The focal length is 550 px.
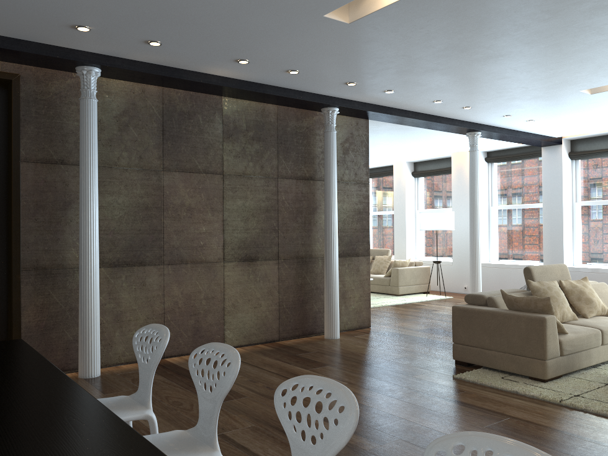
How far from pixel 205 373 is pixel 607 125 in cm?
851

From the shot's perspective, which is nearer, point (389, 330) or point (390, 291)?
point (389, 330)

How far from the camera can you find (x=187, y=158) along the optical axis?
19.9 ft

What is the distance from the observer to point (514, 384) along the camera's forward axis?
4685 millimetres

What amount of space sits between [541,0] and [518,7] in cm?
18

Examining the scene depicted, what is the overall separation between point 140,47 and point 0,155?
66.6 inches

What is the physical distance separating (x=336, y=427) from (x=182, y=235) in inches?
181

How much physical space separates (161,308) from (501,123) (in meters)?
5.85

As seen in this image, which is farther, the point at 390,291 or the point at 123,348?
the point at 390,291

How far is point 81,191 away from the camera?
5.15 metres

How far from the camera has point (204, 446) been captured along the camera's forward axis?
2.32m

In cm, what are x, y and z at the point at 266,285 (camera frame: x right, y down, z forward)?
(-46, 69, 665)

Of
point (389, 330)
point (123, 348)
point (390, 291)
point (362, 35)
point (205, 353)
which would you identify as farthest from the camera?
point (390, 291)

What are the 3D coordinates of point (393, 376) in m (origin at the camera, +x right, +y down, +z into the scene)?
(0.82, 1.36, 5.05)

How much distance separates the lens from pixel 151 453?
150 cm

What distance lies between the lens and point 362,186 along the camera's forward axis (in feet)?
25.0

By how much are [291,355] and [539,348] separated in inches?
99.1

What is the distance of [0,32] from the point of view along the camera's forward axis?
4.55m

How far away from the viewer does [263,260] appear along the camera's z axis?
6626 mm

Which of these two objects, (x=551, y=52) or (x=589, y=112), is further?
(x=589, y=112)

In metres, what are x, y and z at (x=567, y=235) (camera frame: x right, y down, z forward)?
(4.81, 0.13, 10.02)

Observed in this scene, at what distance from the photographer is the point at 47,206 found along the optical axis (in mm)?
5212

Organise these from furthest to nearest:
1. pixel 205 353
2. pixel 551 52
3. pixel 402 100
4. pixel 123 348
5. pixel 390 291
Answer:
pixel 390 291
pixel 402 100
pixel 123 348
pixel 551 52
pixel 205 353
